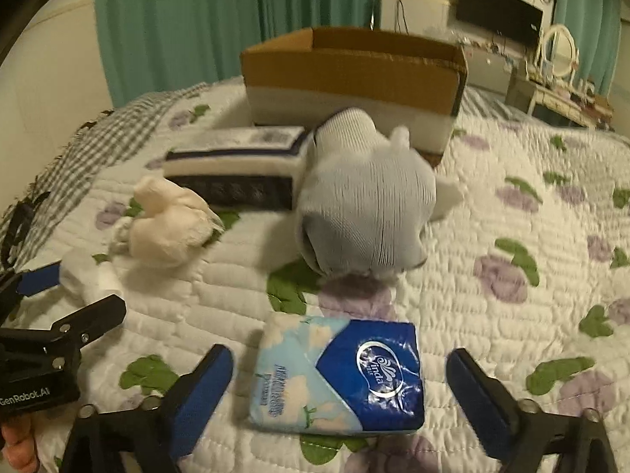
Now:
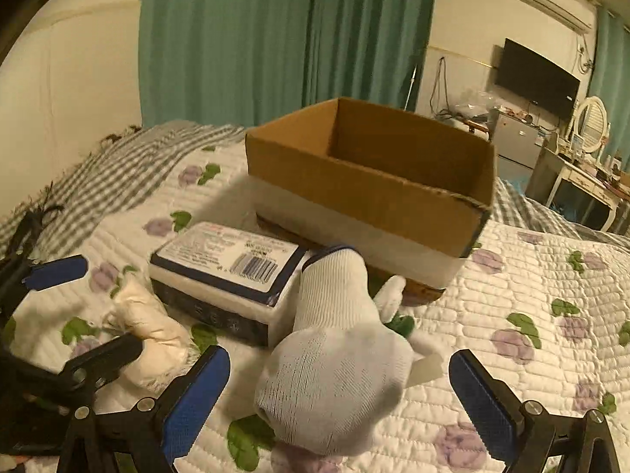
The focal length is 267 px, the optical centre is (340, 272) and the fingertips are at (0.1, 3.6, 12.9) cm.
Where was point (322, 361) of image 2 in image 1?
[357, 167]
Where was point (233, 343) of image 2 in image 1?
[257, 213]
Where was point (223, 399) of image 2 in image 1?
[257, 256]
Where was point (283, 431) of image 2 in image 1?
[330, 240]
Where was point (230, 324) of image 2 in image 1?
[254, 191]
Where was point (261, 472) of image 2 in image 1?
[312, 317]
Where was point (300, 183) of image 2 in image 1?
[296, 78]
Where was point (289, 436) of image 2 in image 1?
[338, 243]
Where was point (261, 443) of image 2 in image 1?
[305, 289]
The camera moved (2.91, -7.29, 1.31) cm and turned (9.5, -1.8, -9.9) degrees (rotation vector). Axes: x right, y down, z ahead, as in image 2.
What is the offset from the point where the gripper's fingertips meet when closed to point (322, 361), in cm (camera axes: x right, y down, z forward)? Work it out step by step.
Same point in image 1: (357, 167)
Lens distortion: small
Without the rotation = (357, 167) rotated by (-9.5, 1.8, 9.9) degrees = (378, 220)
Parallax in y = 220 − 361 = -141 px
Pixels from centre = 220 − 272 = -52 px
Depth = (focal length × move down − pixels from centre × move ahead) / parallax = (267 × (-7.29) − (-52) × 1.31) / (-141) = (-1946.43 − (-68.12)) / (-141) = -1878.31 / (-141) = 13.3 cm
Right of the camera ≈ -0.9 cm
Down from the camera ≈ 4.6 cm
Offset = (right, down, depth) − fingertips = (-0.9, 4.6, 13.3) − (0.1, 3.6, 12.9) = (-1.0, 1.0, 0.4) cm
Between the fingers? maybe
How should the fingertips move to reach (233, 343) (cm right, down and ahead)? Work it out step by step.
Same point in image 1: (257, 213)
Lens distortion: too large to triangulate
Depth by eye ≈ 18.2 cm
Right of the camera ≈ -7.9 cm
Down from the camera ≈ 5.2 cm
Offset = (right, down, depth) − fingertips = (-7.9, 5.2, 18.2) − (0.1, 3.6, 12.9) = (-8.0, 1.6, 5.3) cm
Between the fingers? no
